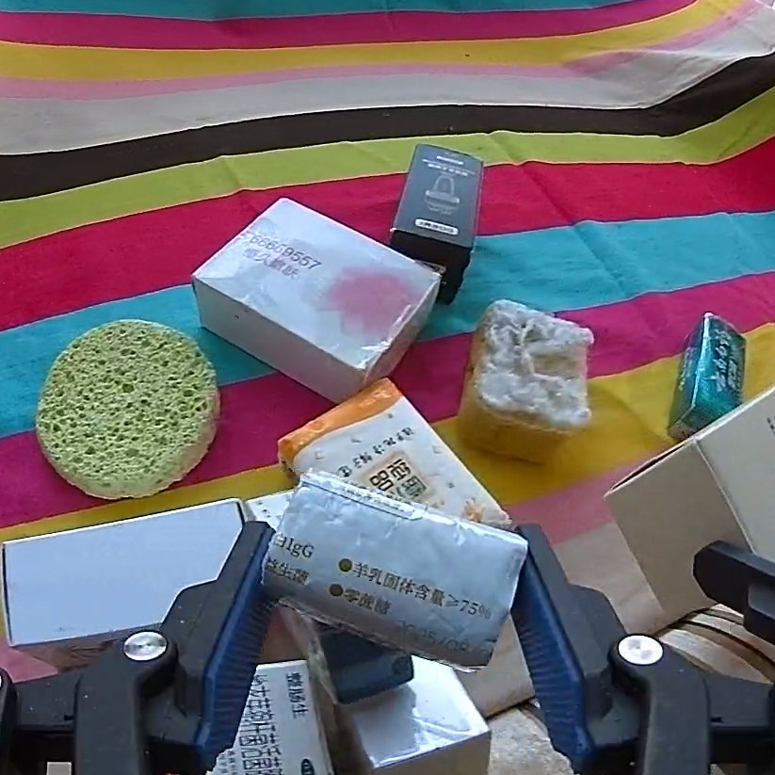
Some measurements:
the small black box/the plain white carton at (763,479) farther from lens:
The small black box
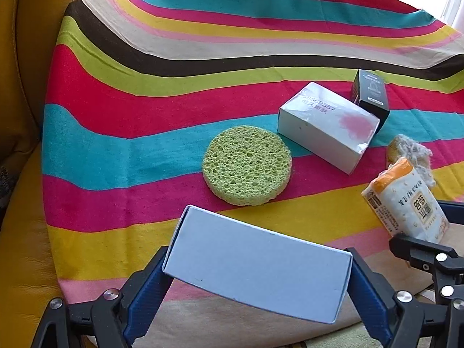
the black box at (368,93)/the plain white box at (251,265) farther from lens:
The black box
